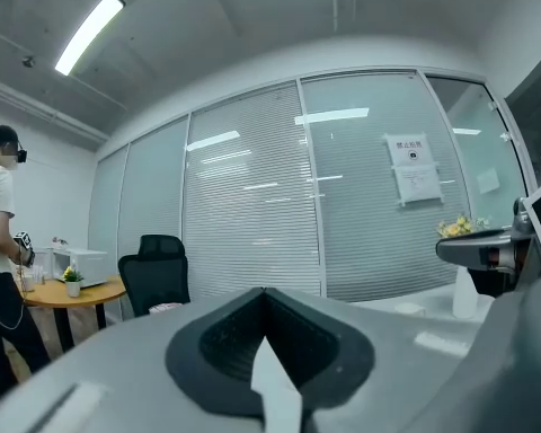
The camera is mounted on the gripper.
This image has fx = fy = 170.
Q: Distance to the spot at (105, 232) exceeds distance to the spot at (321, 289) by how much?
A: About 25.5 inches further away.
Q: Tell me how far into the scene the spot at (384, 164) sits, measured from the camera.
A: 37.4 inches from the camera.
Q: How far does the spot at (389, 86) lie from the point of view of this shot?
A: About 37.8 inches from the camera.
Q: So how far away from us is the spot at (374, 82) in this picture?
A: Estimated at 39.1 inches.
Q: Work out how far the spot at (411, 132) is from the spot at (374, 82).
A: Estimated: 19.8 inches.
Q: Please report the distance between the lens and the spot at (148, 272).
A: 35.6 inches from the camera.
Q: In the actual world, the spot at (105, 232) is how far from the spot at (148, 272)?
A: The distance is about 60.0 inches.
